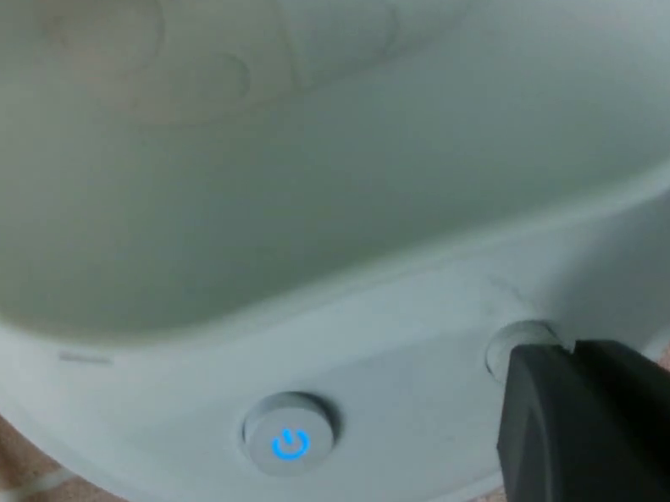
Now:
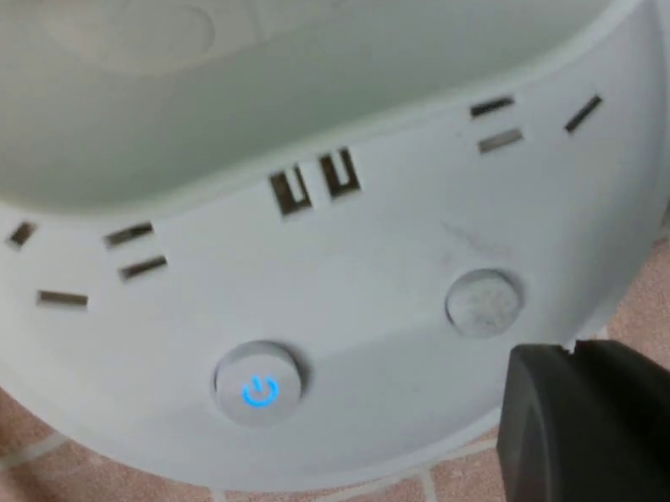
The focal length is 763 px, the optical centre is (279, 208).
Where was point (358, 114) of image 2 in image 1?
[430, 232]
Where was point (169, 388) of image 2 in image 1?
[195, 439]
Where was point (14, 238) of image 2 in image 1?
hidden
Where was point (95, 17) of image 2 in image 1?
[121, 61]
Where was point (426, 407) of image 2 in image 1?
[460, 455]
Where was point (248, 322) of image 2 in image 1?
[278, 372]
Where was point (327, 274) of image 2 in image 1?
[361, 325]
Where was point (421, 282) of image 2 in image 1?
[460, 332]
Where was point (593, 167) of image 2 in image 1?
[645, 215]
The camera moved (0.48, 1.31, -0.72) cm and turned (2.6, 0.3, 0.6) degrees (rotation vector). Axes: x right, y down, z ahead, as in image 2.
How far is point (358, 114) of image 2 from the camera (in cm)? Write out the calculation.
Match in image 1: (430, 232)
Lens distortion: small
Without the rotation = (430, 232) rotated by (-2.6, -0.3, -0.6) degrees = (427, 265)
Shift in y = 265 - 114 = 151 px
Pixels from centre = 265 - 208 = 57 px
Depth = (focal length · move down - pixels from centre · move ahead) / shift = (763 · 1.31 - 57 · (-0.72)) / 151 = (999.53 - (-41.04)) / 151 = 1040.57 / 151 = 6.9 cm
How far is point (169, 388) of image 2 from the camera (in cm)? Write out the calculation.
Match in image 1: (195, 439)
Lens distortion: small
Without the rotation = (195, 439) rotated by (-2.6, -0.3, -0.6) degrees = (192, 478)
Shift in y = 478 - 388 = 90 px
Pixels from centre = 478 - 208 = 270 px
Depth = (focal length · move down - pixels from centre · move ahead) / shift = (763 · 1.31 - 270 · (-0.72)) / 90 = (999.53 - (-194.4)) / 90 = 1193.93 / 90 = 13.3 cm
